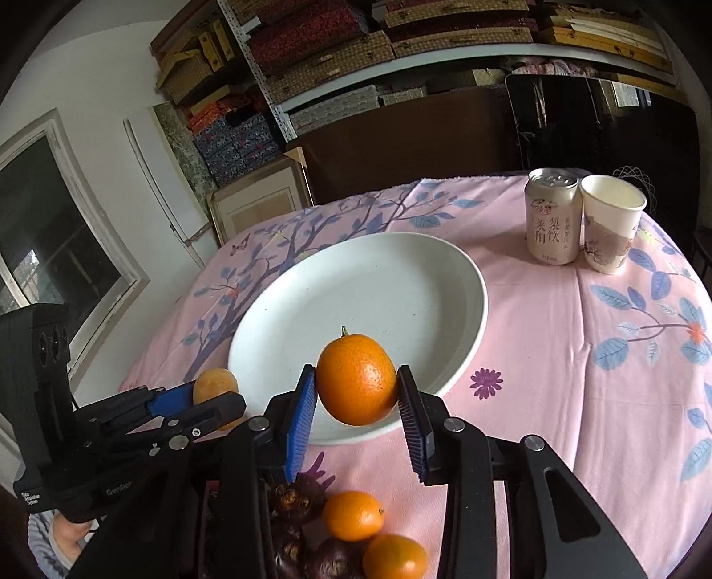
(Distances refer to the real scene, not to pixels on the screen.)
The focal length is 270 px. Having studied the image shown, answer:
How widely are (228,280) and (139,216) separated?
104.1 centimetres

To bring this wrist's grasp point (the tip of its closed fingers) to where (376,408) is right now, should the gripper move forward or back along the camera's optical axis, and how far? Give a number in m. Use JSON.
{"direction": "back", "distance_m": 0.025}

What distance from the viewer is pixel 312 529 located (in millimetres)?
142

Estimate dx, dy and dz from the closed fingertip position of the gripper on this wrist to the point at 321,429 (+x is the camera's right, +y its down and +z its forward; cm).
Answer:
(-2.8, 5.5, 5.5)

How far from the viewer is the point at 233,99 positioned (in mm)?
1111

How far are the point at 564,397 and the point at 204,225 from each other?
5.405ft

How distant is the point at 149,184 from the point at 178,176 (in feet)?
0.601

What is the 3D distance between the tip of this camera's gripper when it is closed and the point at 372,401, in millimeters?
26

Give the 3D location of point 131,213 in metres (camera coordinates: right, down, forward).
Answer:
(-1.097, -0.438, 0.937)

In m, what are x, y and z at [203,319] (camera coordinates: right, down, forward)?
(-0.258, 0.027, 0.406)

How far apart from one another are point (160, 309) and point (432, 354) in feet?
4.490

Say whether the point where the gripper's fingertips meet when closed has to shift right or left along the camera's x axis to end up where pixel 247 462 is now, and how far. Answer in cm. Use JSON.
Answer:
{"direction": "left", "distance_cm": 2.9}

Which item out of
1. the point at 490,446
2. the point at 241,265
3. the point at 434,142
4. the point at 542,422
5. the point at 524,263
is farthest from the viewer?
the point at 434,142

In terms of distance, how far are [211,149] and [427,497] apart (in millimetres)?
1678

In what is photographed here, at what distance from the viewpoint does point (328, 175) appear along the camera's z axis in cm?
107.3

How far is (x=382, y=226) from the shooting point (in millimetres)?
397

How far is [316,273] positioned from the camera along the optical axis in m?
0.341

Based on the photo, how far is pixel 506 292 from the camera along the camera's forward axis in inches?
9.30

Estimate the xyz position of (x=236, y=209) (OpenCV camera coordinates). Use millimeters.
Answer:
(-619, -482, 1247)

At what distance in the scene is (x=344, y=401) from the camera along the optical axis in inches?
4.09

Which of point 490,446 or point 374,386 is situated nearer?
point 490,446

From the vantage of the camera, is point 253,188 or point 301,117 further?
point 253,188

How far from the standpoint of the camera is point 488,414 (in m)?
0.167

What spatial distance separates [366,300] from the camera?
29.5 cm

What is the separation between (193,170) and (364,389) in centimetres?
164.8

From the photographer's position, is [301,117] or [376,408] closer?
[376,408]

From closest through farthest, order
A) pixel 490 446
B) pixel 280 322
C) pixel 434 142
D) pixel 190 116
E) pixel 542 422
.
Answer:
pixel 490 446 < pixel 542 422 < pixel 280 322 < pixel 434 142 < pixel 190 116
